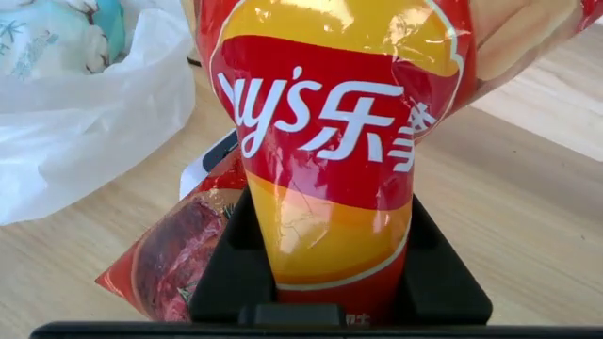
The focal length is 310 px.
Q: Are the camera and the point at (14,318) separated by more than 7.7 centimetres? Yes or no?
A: yes
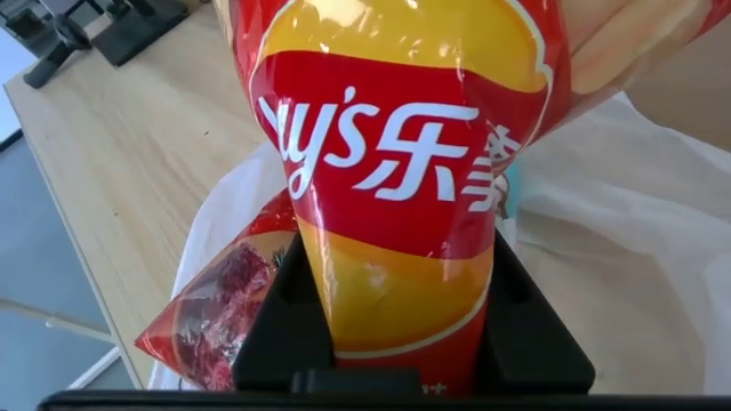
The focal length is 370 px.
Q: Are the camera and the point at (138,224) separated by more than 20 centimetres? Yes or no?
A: yes
